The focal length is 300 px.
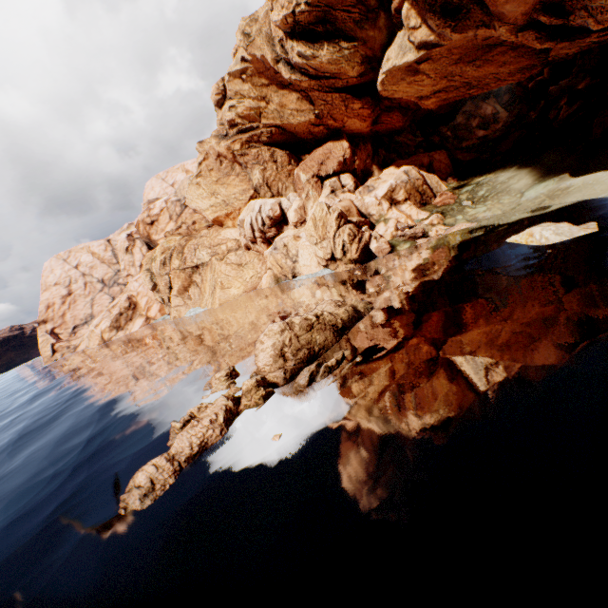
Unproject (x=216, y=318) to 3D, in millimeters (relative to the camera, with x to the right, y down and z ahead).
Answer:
(-11888, 1992, 41125)

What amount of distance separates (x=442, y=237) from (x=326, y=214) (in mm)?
12873

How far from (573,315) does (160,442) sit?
62.8 ft

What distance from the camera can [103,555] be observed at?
9.93 metres

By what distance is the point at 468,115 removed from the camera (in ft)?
180

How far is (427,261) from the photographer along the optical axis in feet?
85.4

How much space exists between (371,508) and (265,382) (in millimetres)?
8733

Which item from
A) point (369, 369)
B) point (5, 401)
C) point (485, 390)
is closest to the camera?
point (485, 390)

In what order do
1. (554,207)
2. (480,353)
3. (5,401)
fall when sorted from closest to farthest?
(480,353) < (554,207) < (5,401)

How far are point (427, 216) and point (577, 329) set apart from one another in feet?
97.9

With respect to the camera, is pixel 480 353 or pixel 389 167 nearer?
pixel 480 353

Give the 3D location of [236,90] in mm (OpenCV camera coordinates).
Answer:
(-10180, -31965, 45562)

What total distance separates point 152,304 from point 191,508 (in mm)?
68455

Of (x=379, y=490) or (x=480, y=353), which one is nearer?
(x=379, y=490)

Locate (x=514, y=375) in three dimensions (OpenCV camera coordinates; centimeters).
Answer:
(688, 235, 995)

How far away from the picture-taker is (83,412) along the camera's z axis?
25.7 meters

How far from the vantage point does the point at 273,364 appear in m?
16.2

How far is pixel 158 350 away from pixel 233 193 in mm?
33796

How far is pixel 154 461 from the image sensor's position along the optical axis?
12805mm

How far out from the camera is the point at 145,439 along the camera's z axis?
54.0ft

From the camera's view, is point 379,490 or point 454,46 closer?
point 379,490

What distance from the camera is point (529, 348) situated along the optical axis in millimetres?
10859

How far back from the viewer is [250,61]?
3972 cm
